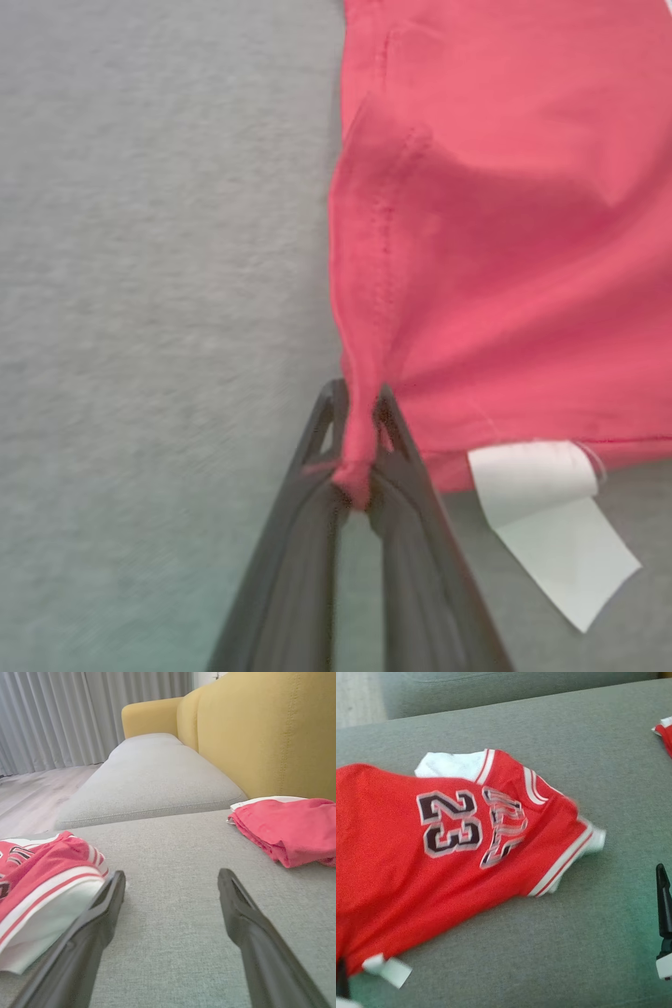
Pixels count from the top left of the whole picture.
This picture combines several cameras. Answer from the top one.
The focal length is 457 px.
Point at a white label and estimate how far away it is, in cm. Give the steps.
Pixel: (553, 523)
Opposite edges: (515, 444), (598, 613)
Size in pixels = √((598 − 515)² + (613 − 444)²) = 188 px
Actual size ≈ 5.2 cm
Depth = focal length × actual size ÷ size in pixels = 457 × 5.2 ÷ 188 = 12.6 cm
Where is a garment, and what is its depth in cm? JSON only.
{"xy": [599, 281], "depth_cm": 13.9}
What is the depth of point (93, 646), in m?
0.10
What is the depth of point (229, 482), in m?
0.12
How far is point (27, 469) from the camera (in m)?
0.11
